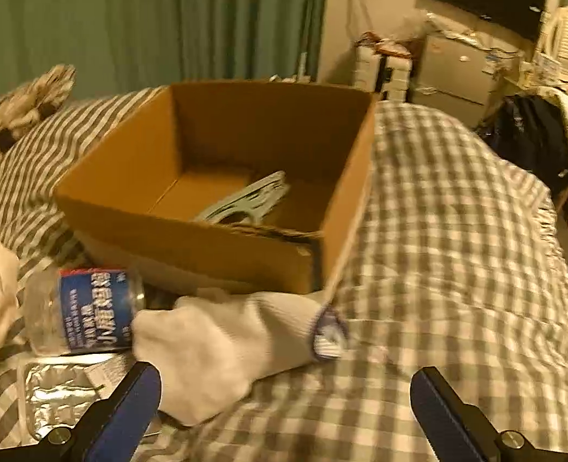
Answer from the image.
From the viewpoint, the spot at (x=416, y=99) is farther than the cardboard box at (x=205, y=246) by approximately 1.320 m.
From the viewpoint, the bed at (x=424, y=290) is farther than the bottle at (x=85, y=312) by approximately 0.037 m.
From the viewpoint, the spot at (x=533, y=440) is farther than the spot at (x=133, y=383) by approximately 0.024 m.
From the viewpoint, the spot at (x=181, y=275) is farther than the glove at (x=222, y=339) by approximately 0.037 m.
